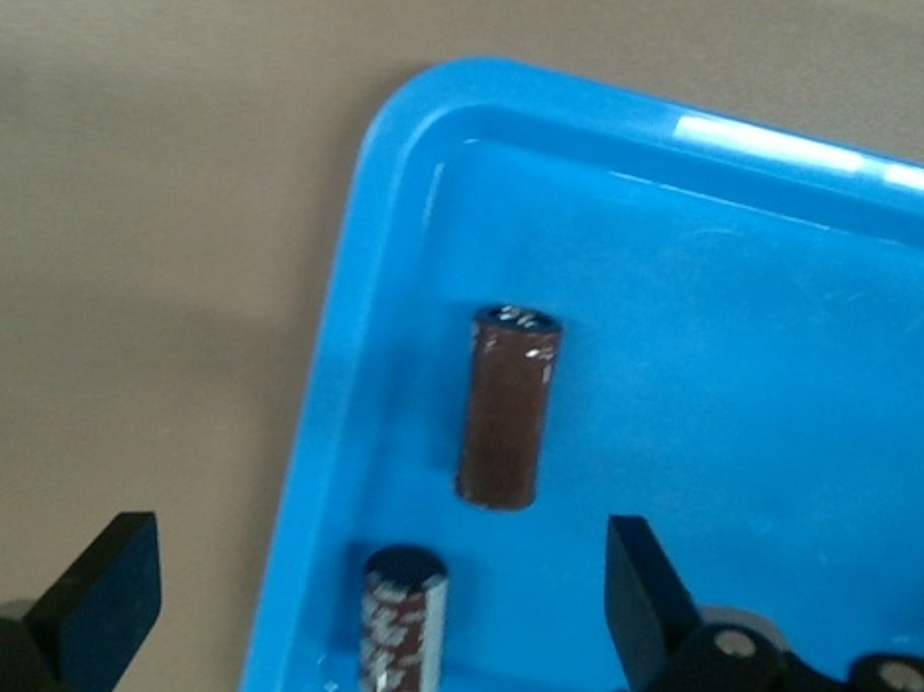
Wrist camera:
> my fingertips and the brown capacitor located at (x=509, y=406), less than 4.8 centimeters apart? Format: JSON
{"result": false}
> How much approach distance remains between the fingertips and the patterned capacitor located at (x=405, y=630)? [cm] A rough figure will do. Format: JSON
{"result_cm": 8}
